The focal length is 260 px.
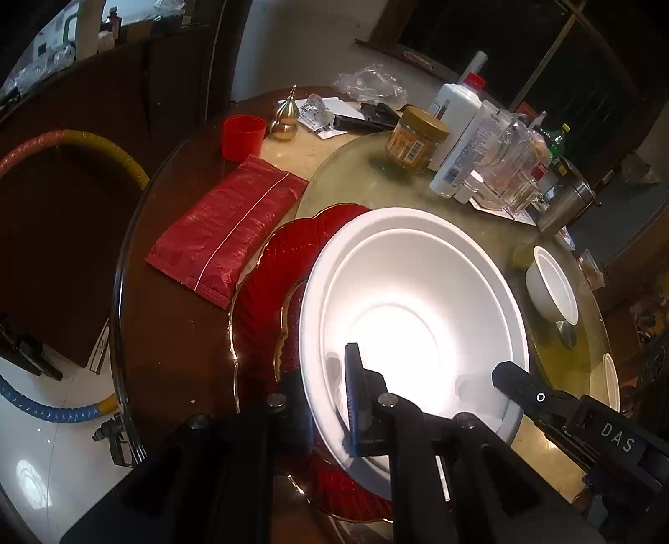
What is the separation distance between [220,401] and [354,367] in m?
0.110

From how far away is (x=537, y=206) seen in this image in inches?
20.79

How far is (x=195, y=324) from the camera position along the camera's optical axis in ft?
0.554

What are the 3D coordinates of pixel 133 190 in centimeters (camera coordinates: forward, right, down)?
(66.2, -69.6, -32.5)

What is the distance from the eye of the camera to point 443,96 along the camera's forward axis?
0.276 metres

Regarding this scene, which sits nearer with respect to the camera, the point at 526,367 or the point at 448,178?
the point at 526,367

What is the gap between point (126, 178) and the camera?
600 millimetres

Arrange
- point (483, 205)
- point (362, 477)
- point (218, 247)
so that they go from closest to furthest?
point (362, 477), point (218, 247), point (483, 205)

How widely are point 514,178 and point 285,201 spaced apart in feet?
1.510

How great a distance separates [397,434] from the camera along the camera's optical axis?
0.063 metres

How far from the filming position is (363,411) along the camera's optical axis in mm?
76

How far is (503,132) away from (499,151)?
10.4cm

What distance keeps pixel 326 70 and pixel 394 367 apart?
1605 millimetres

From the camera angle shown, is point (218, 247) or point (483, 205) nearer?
point (218, 247)

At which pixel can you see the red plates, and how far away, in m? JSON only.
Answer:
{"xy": [268, 289], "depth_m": 0.126}

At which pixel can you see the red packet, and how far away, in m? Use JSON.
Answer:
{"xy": [226, 226], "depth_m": 0.203}

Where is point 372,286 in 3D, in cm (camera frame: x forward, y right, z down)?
(14.7, 2.3, 0.2)

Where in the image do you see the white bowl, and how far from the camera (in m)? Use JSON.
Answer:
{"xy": [414, 318], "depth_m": 0.162}

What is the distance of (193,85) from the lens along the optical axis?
833mm

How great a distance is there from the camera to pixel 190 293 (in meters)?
0.178
